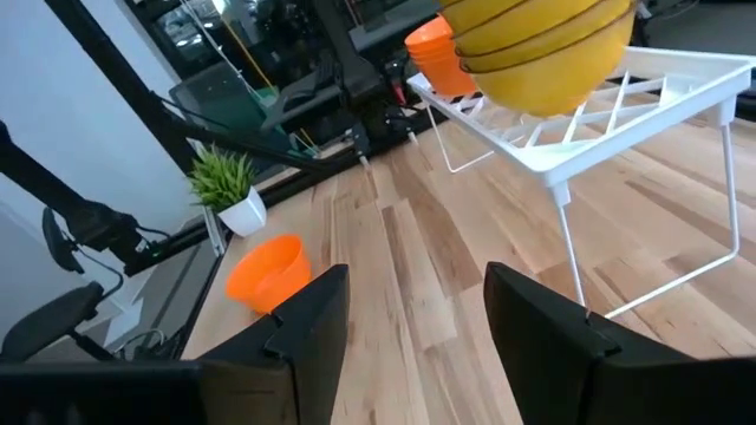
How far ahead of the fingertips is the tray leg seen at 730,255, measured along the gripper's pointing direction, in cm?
About 16.6 cm.

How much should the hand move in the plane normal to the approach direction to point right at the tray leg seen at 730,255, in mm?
It's 253 mm right and 77 mm down.

